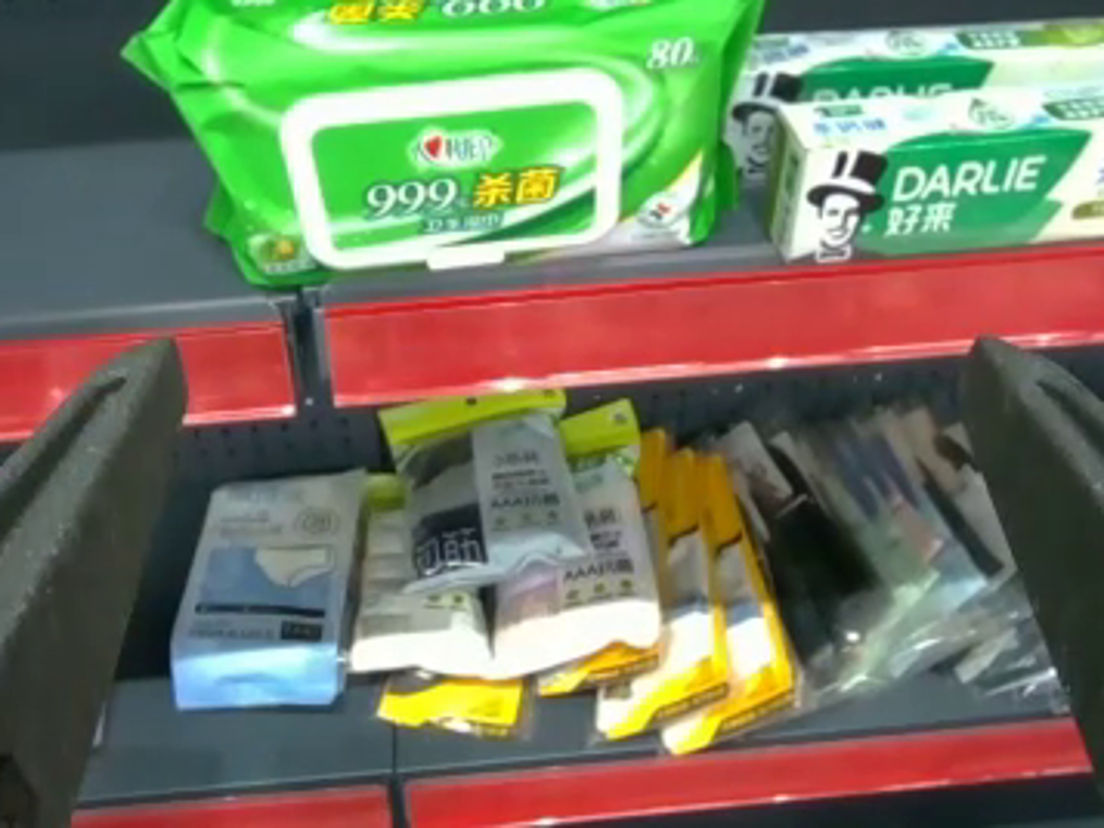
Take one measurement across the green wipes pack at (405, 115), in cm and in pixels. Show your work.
Real span: about 18.0 cm
Endpoints: (197, 133), (727, 89)
Apparent span = sqrt((727 - 197)^2 + (133 - 89)^2) = 532 px
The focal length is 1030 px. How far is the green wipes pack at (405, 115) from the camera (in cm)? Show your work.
Depth = focal length * real span / apparent span = 1030 * 18.0 / 532 = 34.8 cm
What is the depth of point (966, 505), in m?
0.79
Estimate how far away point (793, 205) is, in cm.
38.6
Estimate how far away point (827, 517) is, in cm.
78.9
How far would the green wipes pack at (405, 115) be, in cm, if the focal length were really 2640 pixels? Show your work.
Depth = focal length * real span / apparent span = 2640 * 18.0 / 532 = 89.3 cm
